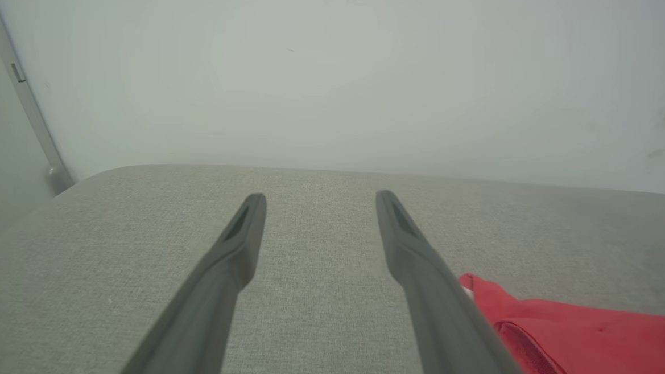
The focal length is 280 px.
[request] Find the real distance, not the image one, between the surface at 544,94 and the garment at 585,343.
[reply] 0.547 meters
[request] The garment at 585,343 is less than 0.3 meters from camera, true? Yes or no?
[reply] yes
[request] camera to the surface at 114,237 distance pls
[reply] 0.291 meters
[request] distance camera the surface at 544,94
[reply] 0.555 meters
